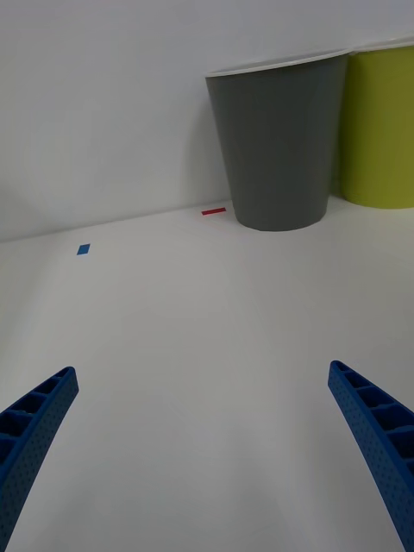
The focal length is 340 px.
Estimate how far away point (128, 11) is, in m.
0.501
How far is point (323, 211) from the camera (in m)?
0.554
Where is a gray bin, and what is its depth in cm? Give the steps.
Location: (278, 139)
Edges: (223, 156), (336, 135)
Apparent size = √((336 - 223)² + (156 - 135)²) = 115 px
Actual size ≈ 16.6 cm
Depth = focal length · actual size / apparent size = 340 · 16.6 / 115 = 49.1 cm
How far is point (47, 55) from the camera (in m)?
0.515
